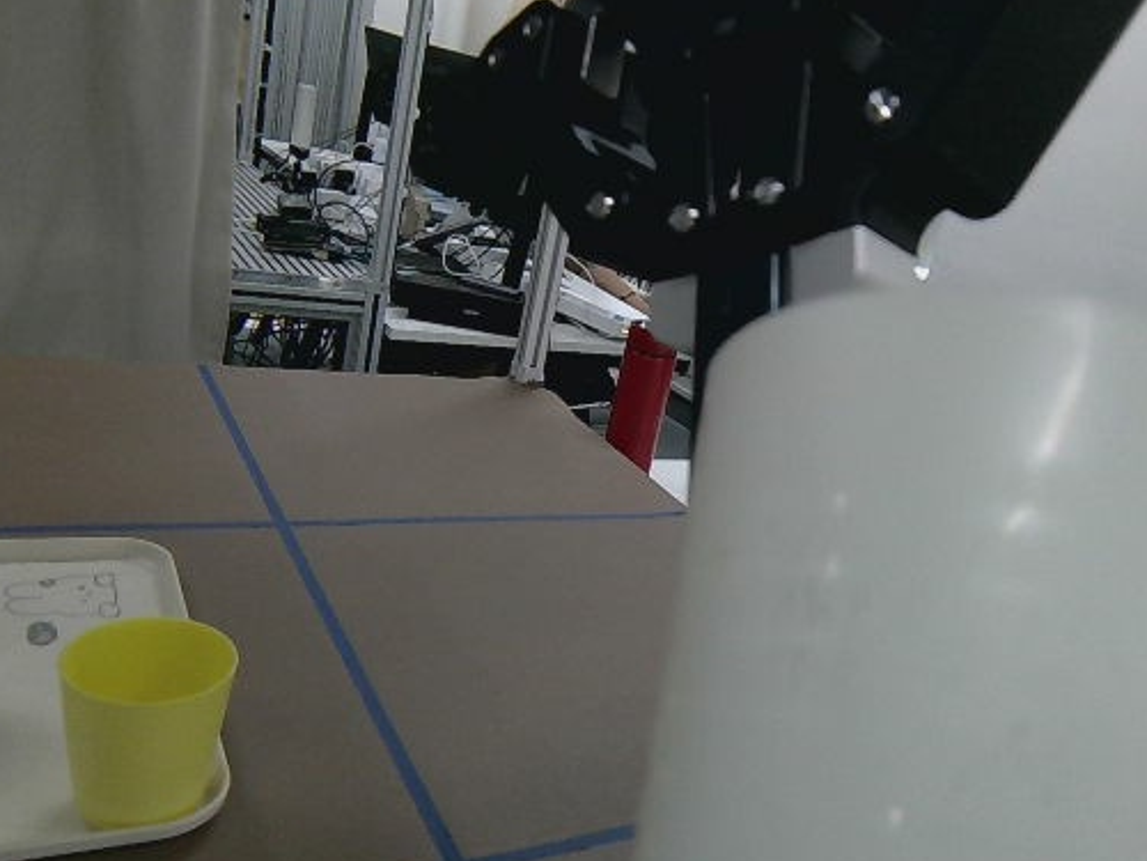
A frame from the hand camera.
**Question:** The length of the pale yellow-green cup located at [145, 680] is what?
[A] 2.6 inches
[B] 1.8 inches
[C] 3.8 inches
[D] 5.6 inches
**Answer:** C

**Question:** Tell me how far into the scene the pale yellow-green cup located at [145, 680] sits, measured from the camera.
[A] 5.3 inches
[B] 20.9 inches
[C] 8.4 inches
[D] 13.2 inches
**Answer:** B

